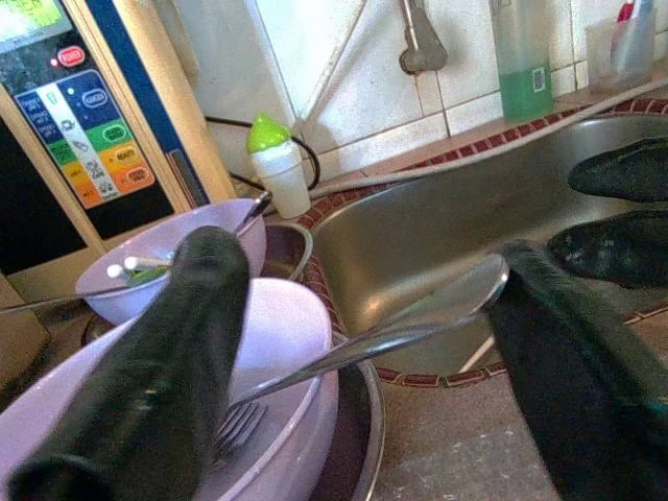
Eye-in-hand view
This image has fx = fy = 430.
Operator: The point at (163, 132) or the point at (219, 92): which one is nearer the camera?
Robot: point at (163, 132)
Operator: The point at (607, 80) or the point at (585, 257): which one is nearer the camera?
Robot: point at (585, 257)
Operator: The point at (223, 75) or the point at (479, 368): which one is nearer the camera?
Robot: point at (479, 368)
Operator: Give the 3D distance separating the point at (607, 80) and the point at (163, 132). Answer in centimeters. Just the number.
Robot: 51.4
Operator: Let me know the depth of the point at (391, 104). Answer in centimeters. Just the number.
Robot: 54.1
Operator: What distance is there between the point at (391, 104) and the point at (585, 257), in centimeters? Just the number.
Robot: 42.9
